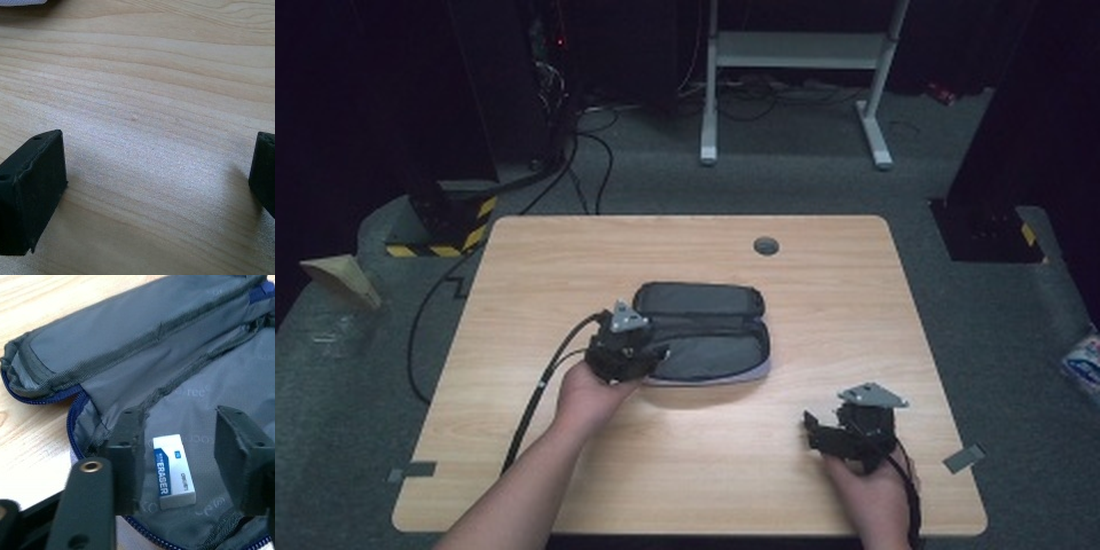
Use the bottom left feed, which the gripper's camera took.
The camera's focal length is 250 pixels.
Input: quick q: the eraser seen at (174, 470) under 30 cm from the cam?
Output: Yes
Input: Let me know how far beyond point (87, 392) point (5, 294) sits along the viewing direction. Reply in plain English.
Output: The front-to-back separation from point (87, 392) back to point (5, 294) is 10.5 cm.
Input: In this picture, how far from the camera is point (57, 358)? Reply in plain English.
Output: In camera coordinates, point (57, 358) has a depth of 17.0 cm.
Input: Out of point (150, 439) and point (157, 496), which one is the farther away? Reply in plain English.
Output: Comparing how far point (150, 439) and point (157, 496) are from the camera, the farther is point (150, 439).
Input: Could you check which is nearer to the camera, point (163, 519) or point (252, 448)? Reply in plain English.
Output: When point (163, 519) and point (252, 448) are compared by distance to the camera, the closer is point (252, 448).
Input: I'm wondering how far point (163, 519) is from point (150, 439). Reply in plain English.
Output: Straight-line distance, point (150, 439) to point (163, 519): 5.0 cm.
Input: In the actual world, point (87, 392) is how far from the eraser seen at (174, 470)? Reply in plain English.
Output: Between point (87, 392) and the eraser seen at (174, 470), the distance is 7.0 cm.
